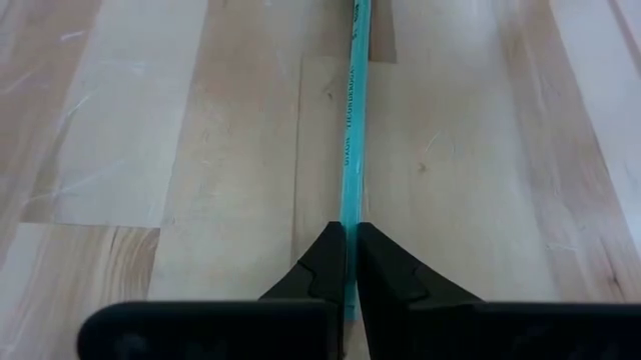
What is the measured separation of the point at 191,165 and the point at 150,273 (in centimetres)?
3.0

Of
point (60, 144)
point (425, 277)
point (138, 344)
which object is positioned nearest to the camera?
point (138, 344)

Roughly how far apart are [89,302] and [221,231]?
38 millimetres

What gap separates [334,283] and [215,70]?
0.246 feet

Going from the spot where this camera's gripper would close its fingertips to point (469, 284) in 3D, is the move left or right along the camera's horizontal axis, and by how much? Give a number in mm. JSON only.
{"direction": "right", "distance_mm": 33}

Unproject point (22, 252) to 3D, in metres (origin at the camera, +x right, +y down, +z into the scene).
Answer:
(-0.079, 0.018, 0.085)

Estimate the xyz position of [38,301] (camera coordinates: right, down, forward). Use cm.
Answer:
(-7.2, 3.0, 8.1)

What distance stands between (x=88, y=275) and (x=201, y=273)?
30 mm

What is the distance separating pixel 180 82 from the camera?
9.8 centimetres

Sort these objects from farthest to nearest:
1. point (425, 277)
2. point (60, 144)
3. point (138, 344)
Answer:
point (60, 144)
point (425, 277)
point (138, 344)

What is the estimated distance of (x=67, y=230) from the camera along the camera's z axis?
0.09m

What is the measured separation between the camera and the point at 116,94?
3.73 inches

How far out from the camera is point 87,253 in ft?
0.28

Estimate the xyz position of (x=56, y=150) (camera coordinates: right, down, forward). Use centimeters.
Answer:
(-7.3, -0.9, 8.8)

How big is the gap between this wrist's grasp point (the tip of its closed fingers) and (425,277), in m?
0.04

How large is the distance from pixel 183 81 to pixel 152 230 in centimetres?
4.6

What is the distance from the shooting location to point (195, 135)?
0.09 meters

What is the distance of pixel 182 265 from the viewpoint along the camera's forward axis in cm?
8.2

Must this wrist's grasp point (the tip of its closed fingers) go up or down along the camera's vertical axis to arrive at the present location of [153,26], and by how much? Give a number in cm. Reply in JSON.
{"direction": "up", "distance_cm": 7.3}

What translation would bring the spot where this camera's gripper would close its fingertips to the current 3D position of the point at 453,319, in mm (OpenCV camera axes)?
(7, -1, -68)

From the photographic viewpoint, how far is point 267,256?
85 mm

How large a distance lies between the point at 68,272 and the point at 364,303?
0.257ft

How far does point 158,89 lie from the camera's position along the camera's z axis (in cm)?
9.7

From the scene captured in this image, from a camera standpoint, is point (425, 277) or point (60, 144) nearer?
point (425, 277)

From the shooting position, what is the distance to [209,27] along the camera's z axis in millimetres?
106

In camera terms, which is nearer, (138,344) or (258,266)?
(138,344)

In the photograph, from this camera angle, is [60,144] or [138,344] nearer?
[138,344]
